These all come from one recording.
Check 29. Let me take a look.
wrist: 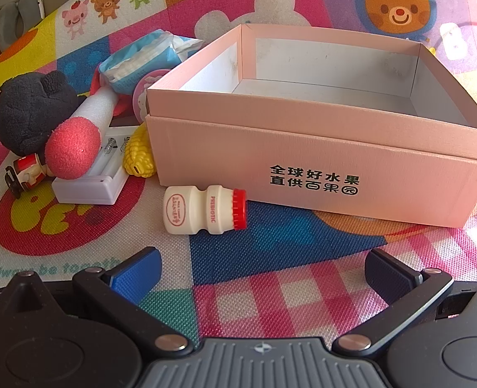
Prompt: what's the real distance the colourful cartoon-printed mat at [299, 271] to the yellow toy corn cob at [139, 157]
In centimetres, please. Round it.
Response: 12

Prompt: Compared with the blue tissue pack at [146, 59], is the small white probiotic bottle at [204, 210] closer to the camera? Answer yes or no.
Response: yes

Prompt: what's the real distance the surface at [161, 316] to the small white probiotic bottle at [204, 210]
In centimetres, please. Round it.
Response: 6

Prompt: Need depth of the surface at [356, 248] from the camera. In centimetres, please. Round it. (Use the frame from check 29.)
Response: 15

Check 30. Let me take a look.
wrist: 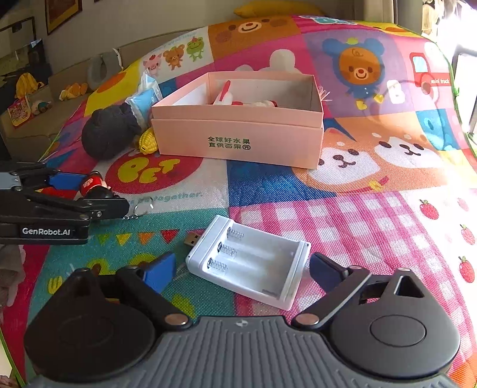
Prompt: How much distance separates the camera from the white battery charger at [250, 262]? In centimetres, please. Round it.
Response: 15

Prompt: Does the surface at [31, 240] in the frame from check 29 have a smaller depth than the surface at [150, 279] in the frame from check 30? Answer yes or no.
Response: no

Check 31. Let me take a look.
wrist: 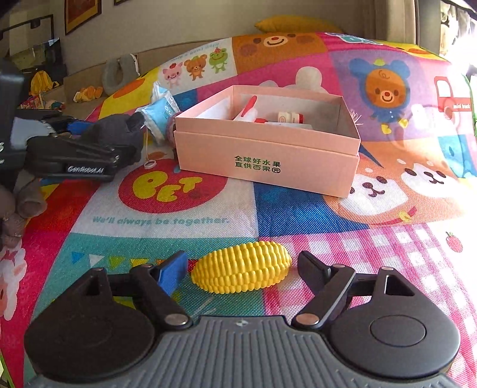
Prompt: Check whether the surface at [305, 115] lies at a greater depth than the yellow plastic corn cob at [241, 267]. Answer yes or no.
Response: yes

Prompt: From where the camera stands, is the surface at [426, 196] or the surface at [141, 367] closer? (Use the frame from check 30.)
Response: surface at [141, 367]

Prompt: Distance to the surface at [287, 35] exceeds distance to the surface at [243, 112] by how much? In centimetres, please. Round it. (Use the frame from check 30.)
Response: 13

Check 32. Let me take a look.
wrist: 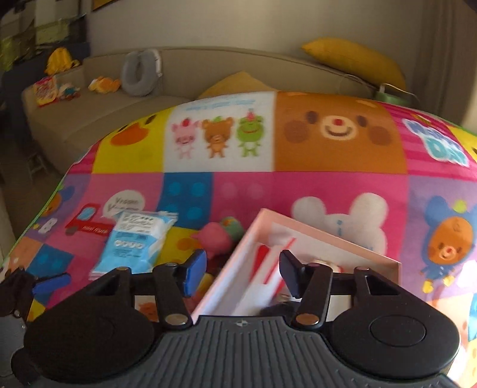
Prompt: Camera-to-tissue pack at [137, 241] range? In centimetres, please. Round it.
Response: 25

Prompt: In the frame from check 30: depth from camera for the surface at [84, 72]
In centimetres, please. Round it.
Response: 110

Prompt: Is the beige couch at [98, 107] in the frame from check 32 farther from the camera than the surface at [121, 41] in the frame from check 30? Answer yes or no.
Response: no

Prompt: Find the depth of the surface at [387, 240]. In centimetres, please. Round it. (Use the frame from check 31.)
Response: 17

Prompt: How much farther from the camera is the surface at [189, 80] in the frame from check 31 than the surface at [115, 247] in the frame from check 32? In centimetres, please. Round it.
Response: 20

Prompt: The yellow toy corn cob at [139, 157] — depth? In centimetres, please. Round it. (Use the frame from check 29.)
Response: 19

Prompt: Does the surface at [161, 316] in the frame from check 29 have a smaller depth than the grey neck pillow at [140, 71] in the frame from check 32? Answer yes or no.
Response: yes

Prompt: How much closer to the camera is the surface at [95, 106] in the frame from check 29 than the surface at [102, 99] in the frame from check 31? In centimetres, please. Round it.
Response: 90

